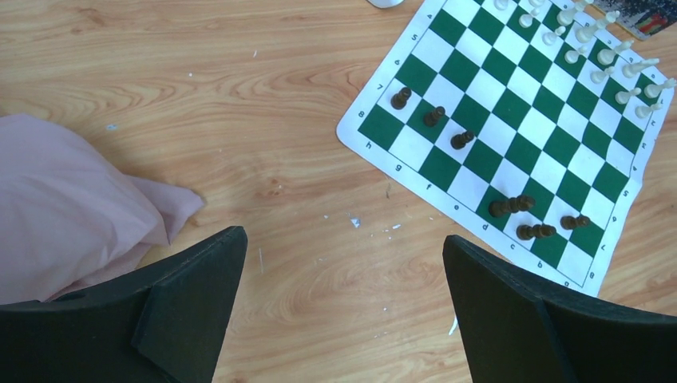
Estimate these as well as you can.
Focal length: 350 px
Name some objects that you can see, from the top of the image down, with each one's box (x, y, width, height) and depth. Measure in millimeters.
- green white chessboard: [338, 0, 336, 296]; 381 mm
- white chess piece: [519, 8, 21, 20]; 411 mm
- white chess piece: [576, 11, 44, 32]; 424 mm
- white chess piece: [542, 26, 24, 19]; 414 mm
- white chess piece: [564, 45, 24, 19]; 415 mm
- white chess piece: [622, 58, 37, 20]; 430 mm
- white chess piece: [644, 78, 33, 20]; 434 mm
- dark brown chess piece: [391, 87, 21, 23]; 350 mm
- white chess piece: [635, 103, 27, 16]; 425 mm
- dark brown chess piece: [424, 106, 21, 21]; 354 mm
- pink cloth: [0, 115, 203, 189]; 187 mm
- dark brown chess piece: [450, 131, 25, 19]; 359 mm
- dark brown chess piece: [489, 195, 47, 23]; 319 mm
- dark brown chess piece: [560, 215, 31, 15]; 375 mm
- dark brown chess piece: [517, 224, 39, 16]; 359 mm

